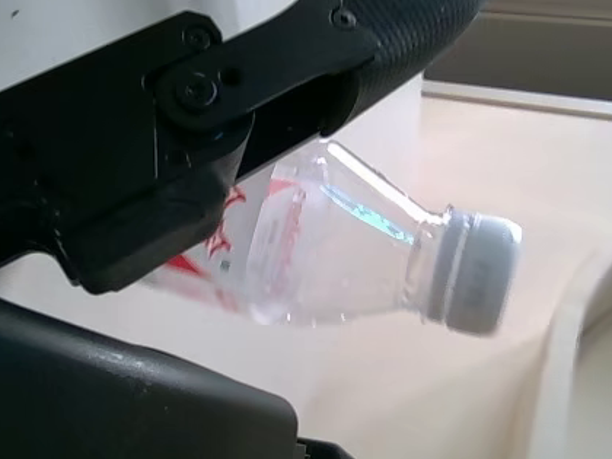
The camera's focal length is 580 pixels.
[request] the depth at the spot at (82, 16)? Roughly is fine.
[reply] About 22 centimetres.
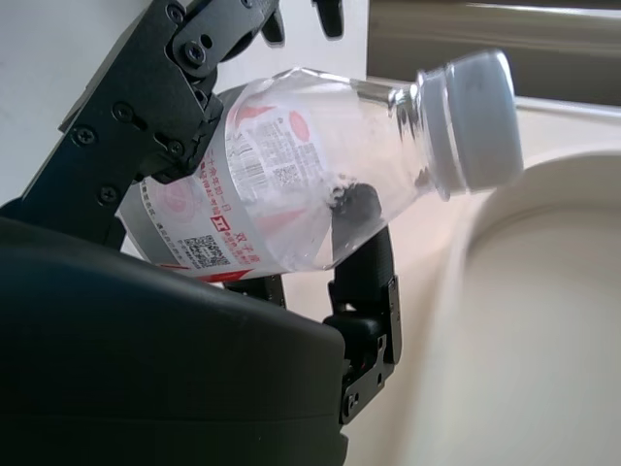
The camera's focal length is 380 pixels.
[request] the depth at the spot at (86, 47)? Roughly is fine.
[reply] About 23 centimetres.
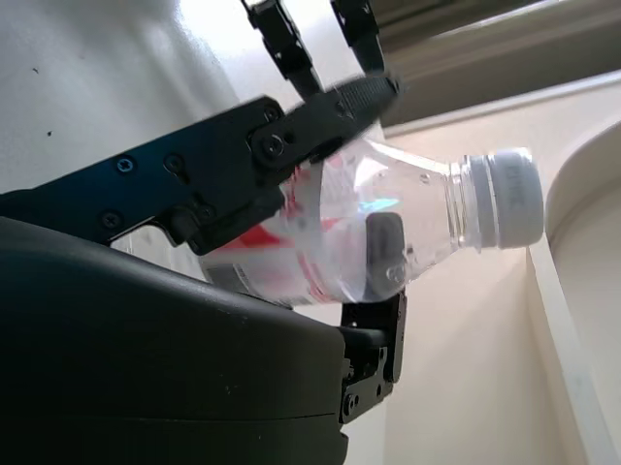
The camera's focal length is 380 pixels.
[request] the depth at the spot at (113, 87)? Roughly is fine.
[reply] About 18 centimetres.
